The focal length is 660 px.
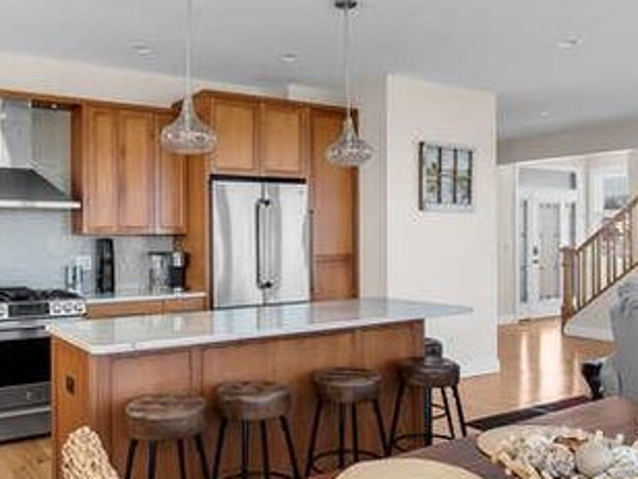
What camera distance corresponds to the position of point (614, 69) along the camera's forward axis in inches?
217

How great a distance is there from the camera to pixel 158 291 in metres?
5.05

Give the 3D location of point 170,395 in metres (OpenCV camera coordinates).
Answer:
(-0.64, 0.67, 2.82)

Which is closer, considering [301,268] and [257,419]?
[257,419]

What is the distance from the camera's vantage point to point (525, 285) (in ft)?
34.2

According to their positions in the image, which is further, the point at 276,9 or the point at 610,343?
the point at 610,343

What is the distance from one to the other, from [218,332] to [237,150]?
96.2 inches

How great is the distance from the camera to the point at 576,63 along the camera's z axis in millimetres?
5279

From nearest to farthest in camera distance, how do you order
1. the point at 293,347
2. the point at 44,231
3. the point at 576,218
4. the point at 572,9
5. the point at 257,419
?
the point at 257,419 < the point at 293,347 < the point at 572,9 < the point at 44,231 < the point at 576,218

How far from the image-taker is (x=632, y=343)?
372cm

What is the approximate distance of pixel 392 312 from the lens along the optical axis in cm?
360

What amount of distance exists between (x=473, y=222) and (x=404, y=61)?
1736mm

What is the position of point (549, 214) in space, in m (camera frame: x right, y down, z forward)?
(3.72, -0.40, 10.90)

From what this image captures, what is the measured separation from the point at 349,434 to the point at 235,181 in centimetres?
226

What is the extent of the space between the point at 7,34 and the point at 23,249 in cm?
152

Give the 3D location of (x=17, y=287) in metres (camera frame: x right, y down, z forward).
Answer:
(-2.19, 0.35, 4.73)

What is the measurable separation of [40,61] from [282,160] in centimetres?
196

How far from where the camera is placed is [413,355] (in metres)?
3.81

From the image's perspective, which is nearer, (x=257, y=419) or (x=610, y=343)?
(x=257, y=419)

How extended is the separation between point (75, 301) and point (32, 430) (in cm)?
87

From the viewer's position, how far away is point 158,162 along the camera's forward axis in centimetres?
507

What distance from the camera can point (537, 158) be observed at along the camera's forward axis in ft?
29.1

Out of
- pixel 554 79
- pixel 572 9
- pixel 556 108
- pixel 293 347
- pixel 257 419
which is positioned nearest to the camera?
pixel 257 419
